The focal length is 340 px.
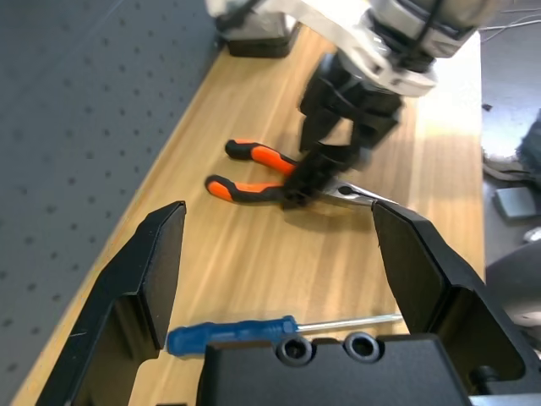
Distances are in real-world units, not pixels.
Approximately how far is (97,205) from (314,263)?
0.583ft

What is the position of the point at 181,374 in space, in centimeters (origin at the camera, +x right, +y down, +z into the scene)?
(-6.1, 12.0, 23.4)

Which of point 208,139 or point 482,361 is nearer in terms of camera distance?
point 482,361

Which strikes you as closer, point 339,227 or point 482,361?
point 482,361

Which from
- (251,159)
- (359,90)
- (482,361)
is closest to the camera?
(482,361)

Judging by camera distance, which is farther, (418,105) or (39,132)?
(418,105)

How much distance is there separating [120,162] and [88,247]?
0.074m

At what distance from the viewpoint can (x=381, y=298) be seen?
0.755 feet

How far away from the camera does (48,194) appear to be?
8.79 inches

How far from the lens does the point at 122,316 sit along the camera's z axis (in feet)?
0.260

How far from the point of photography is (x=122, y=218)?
11.56 inches

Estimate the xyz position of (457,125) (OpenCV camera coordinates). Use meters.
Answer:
(0.175, -0.073, 0.301)

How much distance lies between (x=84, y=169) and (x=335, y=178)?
0.188 metres

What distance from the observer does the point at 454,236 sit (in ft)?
0.808

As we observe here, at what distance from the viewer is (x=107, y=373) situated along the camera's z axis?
71 millimetres

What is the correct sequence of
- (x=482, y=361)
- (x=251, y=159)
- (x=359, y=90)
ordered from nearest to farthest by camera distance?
(x=482, y=361)
(x=359, y=90)
(x=251, y=159)

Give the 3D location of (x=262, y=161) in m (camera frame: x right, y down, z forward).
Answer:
(-0.005, -0.039, 0.298)

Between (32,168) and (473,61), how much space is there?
0.411 m

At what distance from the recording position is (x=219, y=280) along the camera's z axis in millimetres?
256

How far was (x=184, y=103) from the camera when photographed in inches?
14.17

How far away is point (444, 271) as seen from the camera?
0.279ft

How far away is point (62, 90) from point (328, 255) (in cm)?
22.0

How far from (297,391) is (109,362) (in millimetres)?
44
